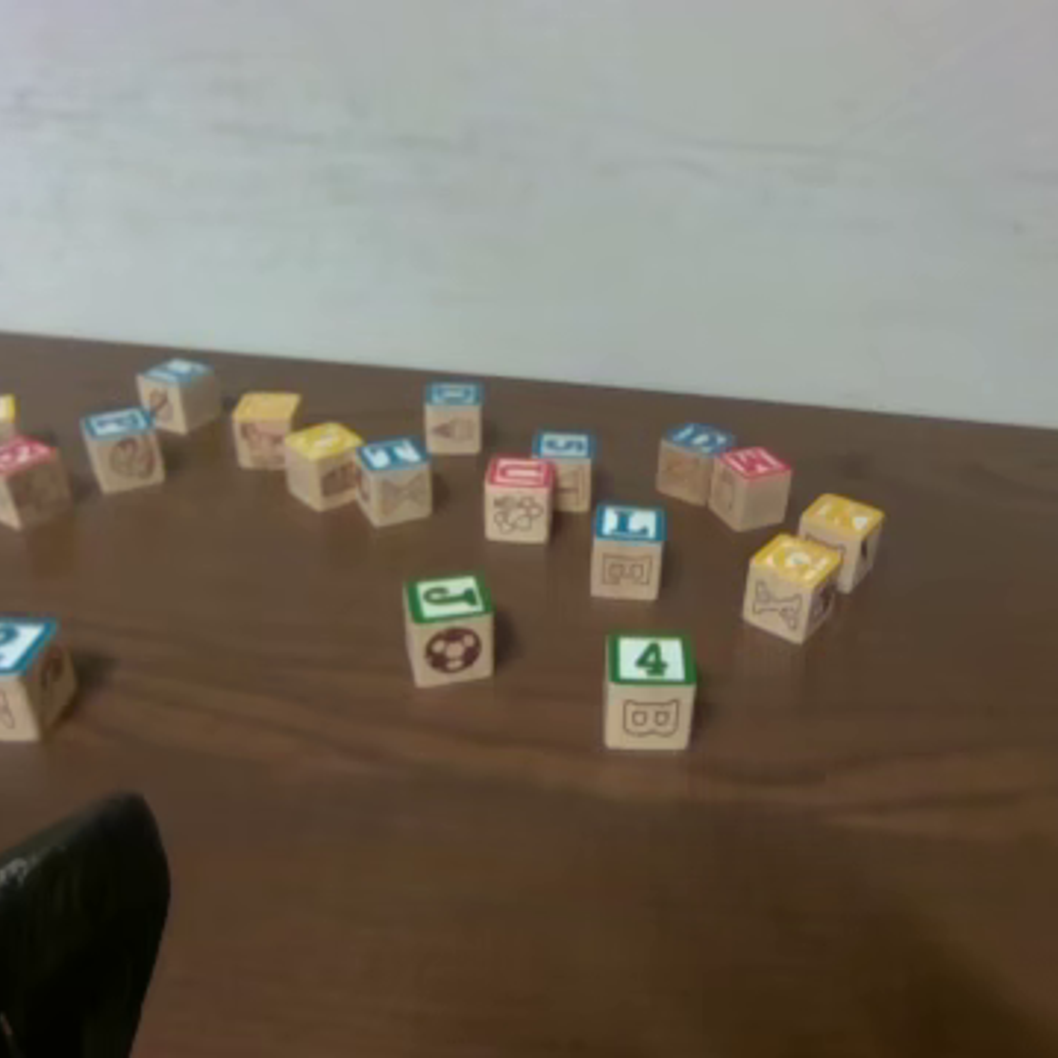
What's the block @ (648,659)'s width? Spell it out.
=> thirty-one millimetres
